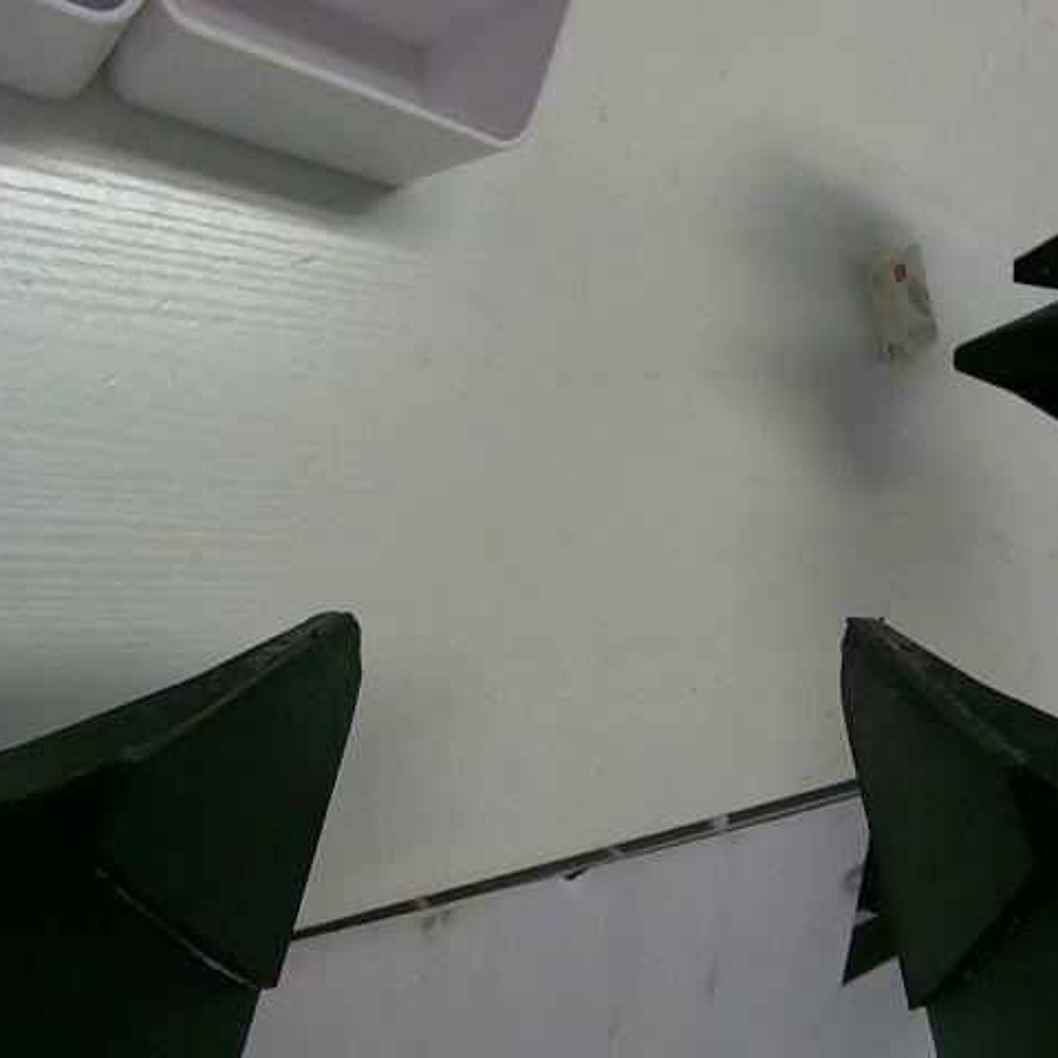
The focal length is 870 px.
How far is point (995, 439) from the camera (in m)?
0.550
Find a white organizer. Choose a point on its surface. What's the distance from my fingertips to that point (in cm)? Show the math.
Where the fingertips would meet: at (595, 634), depth ≈ 14.9 cm
White organizer: at (347, 111), depth ≈ 22.2 cm
Ahead = object depth - fingertip depth = 22.2 - 14.9 = 7.3 cm
Right of the fingertips ≈ -6.7 cm
Down from the fingertips ≈ -12.7 cm
Straight-line distance = √(ahead² + right² + down²) = √(7.3² + (-6.7)² + (-12.7)²) = 16.1 cm
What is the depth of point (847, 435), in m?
0.455
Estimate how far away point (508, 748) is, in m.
0.346
